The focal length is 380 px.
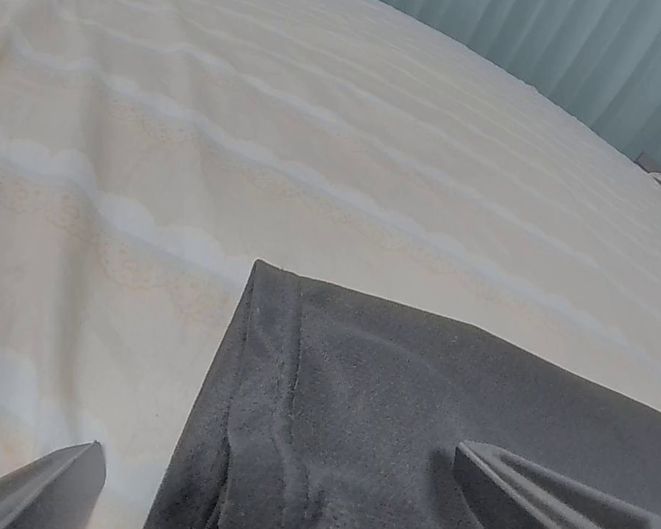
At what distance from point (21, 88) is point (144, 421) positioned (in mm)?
174

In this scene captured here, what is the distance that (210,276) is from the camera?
0.126 metres

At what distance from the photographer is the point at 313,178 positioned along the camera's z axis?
19.0cm

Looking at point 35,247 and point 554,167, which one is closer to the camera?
point 35,247

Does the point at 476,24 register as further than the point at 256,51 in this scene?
Yes

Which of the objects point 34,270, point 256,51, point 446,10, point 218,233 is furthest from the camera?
point 446,10

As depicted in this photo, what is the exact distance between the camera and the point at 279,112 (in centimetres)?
22.5

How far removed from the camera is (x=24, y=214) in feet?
0.345

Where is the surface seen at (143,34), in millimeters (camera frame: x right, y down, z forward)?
(-131, -168, 232)

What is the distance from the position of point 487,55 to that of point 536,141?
1056 mm

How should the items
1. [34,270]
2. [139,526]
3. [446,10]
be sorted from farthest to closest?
[446,10]
[34,270]
[139,526]

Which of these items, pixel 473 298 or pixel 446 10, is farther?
pixel 446 10

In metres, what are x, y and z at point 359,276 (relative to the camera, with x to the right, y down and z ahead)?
(0.012, 0.005, 0.158)

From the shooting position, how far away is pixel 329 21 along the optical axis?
489 mm

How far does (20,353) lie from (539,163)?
1.603ft

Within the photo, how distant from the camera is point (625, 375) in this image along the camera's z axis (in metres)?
0.203

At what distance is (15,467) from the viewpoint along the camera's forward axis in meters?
0.065

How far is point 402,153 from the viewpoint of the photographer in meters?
0.257

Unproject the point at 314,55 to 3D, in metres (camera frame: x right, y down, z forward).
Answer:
(-0.011, -0.197, 0.337)

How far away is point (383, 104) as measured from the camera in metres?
0.310

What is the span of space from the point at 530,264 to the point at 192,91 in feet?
0.756

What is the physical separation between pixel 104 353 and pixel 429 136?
0.286m

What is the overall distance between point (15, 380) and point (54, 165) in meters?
0.088
